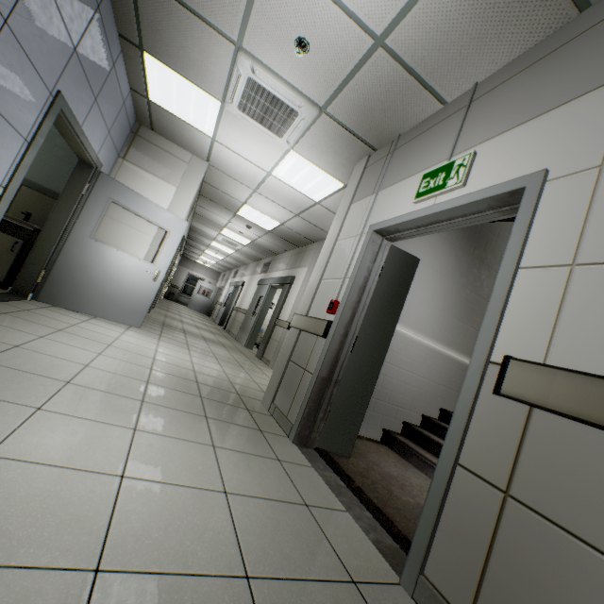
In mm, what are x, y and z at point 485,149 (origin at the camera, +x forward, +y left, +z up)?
(2059, -1251, 1039)

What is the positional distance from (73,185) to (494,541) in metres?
5.63

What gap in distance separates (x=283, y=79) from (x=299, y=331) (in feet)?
8.78

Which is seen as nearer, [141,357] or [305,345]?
[305,345]

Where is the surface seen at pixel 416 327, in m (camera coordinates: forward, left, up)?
(4.24, -1.61, -0.35)

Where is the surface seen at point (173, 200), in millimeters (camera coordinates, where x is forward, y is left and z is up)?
(5477, 2336, 1840)

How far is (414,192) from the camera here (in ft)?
8.50

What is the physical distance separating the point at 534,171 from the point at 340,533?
223 centimetres

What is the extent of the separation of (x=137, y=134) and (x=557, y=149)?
5.95 meters

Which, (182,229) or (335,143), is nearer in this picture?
(335,143)

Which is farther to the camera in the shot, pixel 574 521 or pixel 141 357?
pixel 141 357

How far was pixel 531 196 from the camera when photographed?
1.59 meters

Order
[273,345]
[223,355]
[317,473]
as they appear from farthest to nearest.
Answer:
[273,345], [223,355], [317,473]

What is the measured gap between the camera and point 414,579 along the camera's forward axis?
4.42 feet

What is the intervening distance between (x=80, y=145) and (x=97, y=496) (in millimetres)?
4102

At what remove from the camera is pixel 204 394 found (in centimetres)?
307

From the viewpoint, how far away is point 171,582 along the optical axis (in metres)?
0.97

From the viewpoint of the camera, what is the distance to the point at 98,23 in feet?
9.77

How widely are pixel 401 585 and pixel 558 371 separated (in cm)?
119

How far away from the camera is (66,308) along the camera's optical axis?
4.38 metres

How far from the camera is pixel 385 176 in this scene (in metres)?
3.18

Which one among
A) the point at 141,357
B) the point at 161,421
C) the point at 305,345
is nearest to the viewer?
the point at 161,421

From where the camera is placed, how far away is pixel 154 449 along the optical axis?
5.57 ft
